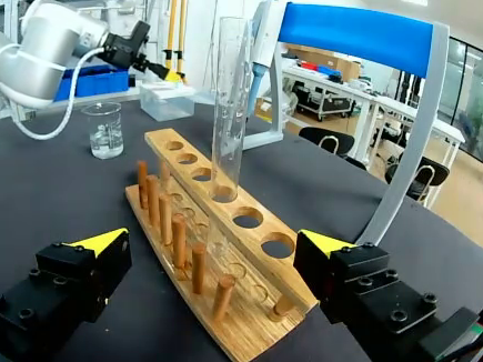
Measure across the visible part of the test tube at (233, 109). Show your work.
Physical size ~ 1.9 cm
Endpoints: (215, 108), (246, 111)
Size in pixels = sqrt((246 - 215)**2 + (111 - 108)**2) = 31 px
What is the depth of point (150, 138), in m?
0.25
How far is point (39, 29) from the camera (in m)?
0.25
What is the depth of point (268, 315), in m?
0.15
